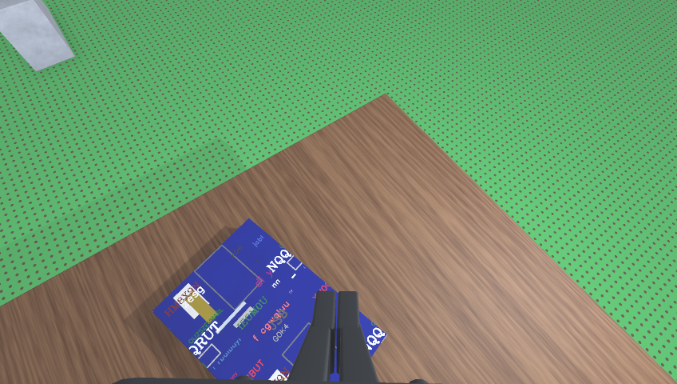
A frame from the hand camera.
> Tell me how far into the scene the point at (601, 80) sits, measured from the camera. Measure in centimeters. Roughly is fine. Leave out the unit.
153
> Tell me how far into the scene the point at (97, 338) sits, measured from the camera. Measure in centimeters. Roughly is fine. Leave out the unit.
42
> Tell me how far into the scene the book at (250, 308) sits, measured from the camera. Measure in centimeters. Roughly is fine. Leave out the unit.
41
